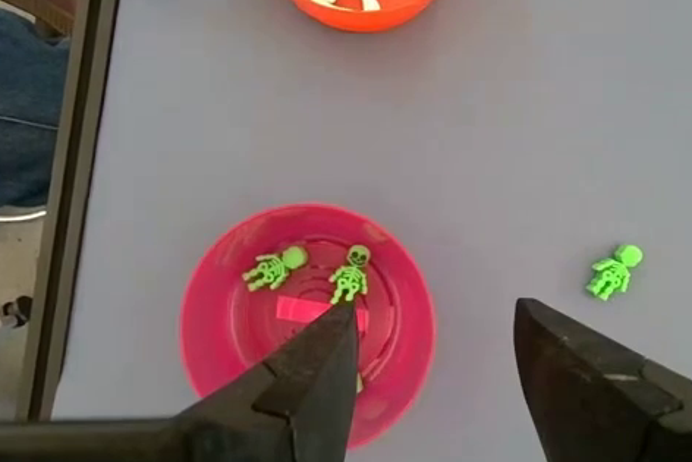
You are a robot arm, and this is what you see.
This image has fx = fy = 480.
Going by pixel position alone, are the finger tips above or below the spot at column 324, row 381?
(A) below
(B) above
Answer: (B) above
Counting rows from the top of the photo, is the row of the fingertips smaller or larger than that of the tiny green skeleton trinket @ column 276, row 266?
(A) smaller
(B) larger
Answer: (B) larger
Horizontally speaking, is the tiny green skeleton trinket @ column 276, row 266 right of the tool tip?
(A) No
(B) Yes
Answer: (A) No
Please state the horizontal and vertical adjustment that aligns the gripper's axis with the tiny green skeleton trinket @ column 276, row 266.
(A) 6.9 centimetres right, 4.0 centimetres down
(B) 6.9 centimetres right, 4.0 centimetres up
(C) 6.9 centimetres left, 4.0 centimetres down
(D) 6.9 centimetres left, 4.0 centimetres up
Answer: (C) 6.9 centimetres left, 4.0 centimetres down
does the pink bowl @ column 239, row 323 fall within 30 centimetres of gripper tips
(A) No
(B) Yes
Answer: (B) Yes
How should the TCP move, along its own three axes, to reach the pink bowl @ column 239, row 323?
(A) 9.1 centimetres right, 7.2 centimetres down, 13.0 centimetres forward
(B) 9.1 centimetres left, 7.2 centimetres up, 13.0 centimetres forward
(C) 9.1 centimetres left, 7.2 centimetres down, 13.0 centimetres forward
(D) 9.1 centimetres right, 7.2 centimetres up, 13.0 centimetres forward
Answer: (C) 9.1 centimetres left, 7.2 centimetres down, 13.0 centimetres forward
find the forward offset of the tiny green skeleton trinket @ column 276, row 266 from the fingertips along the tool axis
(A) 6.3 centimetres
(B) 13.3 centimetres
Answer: (B) 13.3 centimetres
